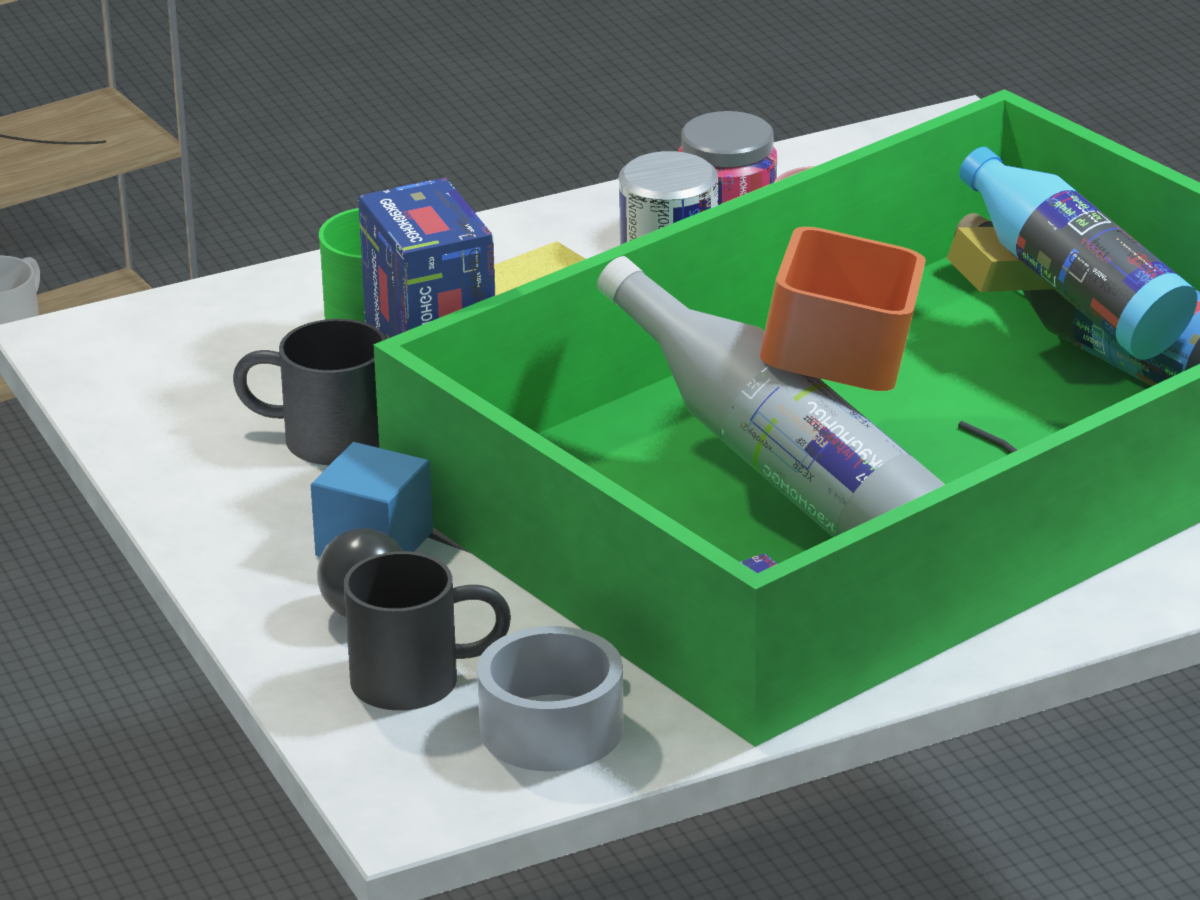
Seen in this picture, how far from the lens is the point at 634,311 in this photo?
270.1 cm

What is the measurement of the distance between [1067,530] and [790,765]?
0.879 ft

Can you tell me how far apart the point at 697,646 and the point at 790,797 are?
1.212 m

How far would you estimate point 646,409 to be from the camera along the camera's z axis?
281.6 centimetres

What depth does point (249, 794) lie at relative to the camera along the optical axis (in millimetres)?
3686

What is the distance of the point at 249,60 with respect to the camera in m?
5.050

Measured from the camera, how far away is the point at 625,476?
8.982 ft

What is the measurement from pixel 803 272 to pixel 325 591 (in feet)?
1.415

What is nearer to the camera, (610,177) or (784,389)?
(784,389)

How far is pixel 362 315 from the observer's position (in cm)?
282.8

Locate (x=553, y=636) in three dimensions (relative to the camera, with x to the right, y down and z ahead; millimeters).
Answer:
(-30, 120, 2494)

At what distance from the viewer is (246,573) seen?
2647 millimetres

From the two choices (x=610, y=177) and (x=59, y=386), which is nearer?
(x=59, y=386)

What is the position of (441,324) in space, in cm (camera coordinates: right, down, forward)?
(-11.0, -8.7, 269.1)

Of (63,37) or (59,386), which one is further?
(63,37)

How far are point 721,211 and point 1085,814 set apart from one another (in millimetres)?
1026

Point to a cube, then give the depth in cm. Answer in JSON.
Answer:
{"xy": [373, 497], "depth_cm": 261.3}

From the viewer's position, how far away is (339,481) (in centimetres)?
263.2

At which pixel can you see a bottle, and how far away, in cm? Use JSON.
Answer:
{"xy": [772, 411], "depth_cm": 261.6}
